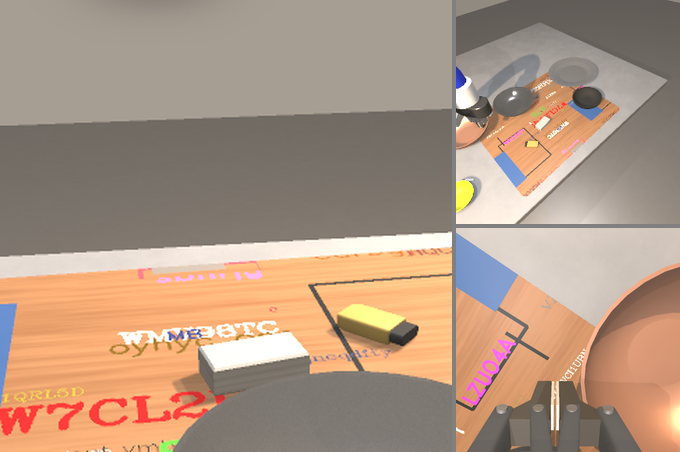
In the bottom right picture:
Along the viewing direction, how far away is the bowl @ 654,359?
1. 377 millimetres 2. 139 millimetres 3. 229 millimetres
3.
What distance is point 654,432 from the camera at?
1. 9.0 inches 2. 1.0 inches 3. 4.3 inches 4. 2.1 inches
1.
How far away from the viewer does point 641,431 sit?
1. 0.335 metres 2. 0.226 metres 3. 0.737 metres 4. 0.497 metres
2.
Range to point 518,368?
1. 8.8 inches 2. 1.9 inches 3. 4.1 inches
1.
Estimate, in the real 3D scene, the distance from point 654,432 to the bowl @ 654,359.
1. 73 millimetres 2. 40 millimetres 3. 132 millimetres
1.
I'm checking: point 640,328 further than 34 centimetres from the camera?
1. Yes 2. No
2.
